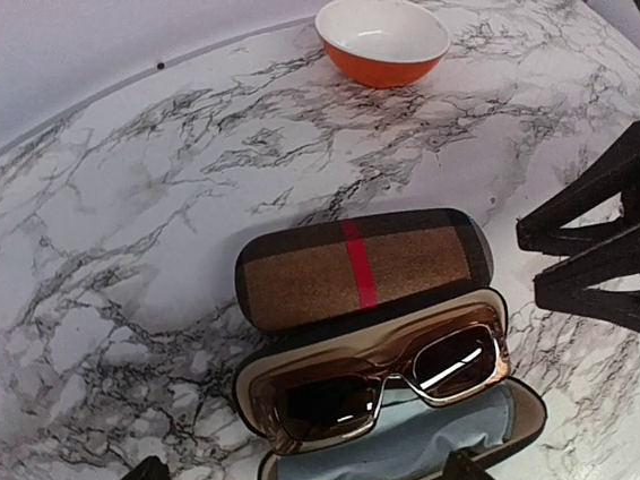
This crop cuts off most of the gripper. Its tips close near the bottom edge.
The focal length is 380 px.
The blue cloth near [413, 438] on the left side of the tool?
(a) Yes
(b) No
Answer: b
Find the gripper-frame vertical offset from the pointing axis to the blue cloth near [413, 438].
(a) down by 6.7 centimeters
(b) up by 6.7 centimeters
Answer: a
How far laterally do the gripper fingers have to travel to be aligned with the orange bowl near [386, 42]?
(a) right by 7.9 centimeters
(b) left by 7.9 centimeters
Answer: a
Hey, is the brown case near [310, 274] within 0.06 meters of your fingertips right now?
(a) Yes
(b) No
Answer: b
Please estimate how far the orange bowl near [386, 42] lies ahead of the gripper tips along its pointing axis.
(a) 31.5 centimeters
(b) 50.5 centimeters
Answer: a
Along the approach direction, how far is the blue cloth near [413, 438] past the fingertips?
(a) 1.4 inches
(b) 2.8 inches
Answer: b
